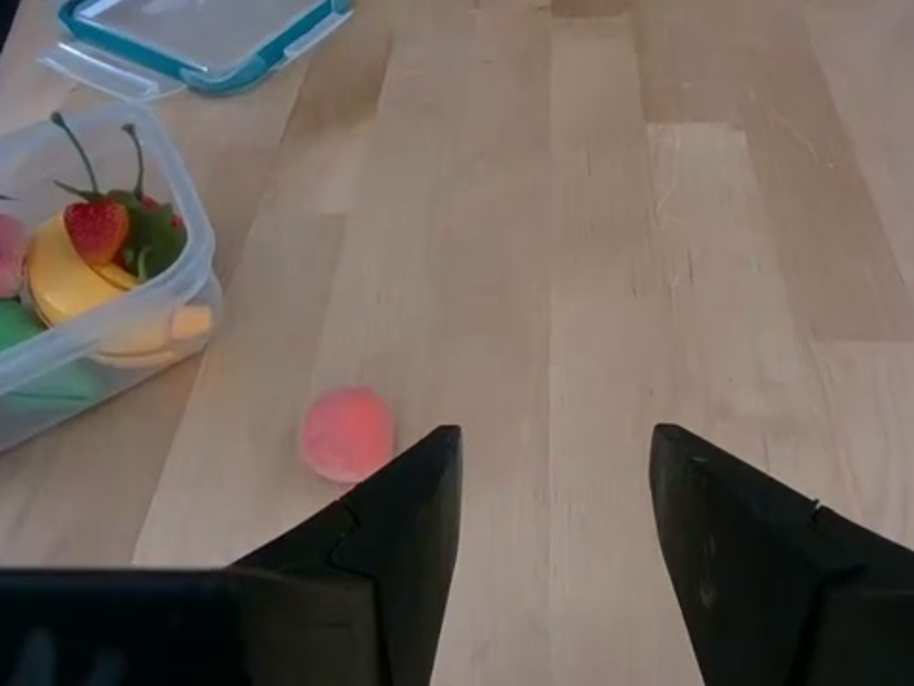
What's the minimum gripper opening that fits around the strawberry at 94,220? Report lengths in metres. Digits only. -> 0.021
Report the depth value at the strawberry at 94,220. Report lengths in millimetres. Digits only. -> 233
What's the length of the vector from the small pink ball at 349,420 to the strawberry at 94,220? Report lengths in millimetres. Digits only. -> 131
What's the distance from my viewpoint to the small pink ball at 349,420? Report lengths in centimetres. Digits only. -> 20.4
